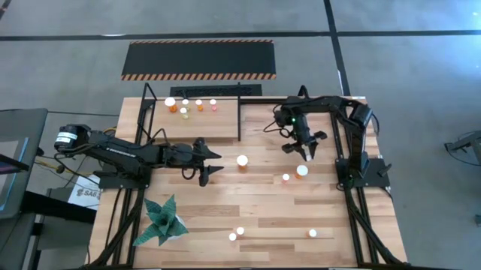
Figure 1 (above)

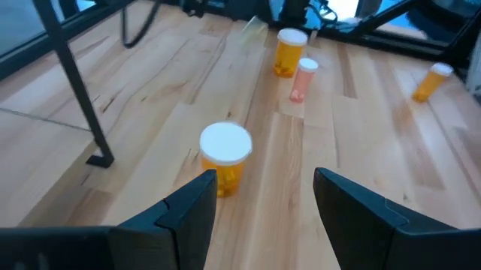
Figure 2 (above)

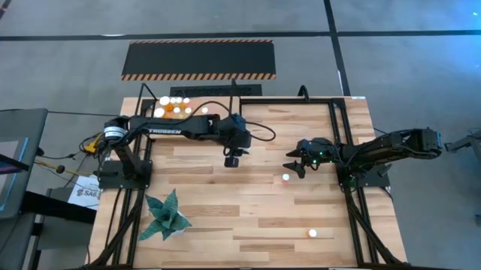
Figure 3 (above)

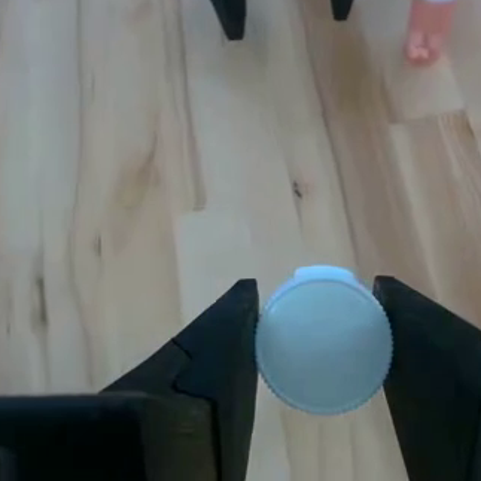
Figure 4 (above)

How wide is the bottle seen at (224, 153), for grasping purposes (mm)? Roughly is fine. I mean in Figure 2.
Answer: Something like 36 millimetres.
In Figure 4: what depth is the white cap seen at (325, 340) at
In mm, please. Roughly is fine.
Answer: Looks like 91 millimetres.
